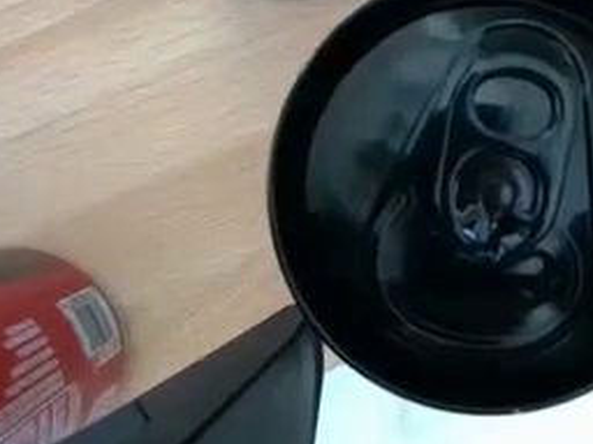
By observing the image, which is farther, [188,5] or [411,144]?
[188,5]

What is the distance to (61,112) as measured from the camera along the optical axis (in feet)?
0.824

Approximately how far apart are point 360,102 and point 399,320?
27 mm

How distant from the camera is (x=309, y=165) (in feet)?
0.296

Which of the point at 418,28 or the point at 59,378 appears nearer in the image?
the point at 418,28

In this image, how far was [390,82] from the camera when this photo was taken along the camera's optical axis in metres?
0.088

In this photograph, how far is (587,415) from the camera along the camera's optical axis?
28.3cm

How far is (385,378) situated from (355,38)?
40 millimetres

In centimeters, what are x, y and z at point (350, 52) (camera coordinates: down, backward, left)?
(-2.0, -8.7, -0.7)

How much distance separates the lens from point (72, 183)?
0.828 ft

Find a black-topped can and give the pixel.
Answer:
[494, 186]

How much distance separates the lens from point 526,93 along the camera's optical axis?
0.281 ft

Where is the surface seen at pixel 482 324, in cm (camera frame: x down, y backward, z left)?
(1.3, -8.9, -2.3)

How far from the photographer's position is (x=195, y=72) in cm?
24.4

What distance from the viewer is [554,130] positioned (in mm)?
85

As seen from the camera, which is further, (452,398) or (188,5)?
(188,5)

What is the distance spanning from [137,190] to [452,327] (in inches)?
6.87

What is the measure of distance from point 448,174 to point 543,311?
0.021 metres
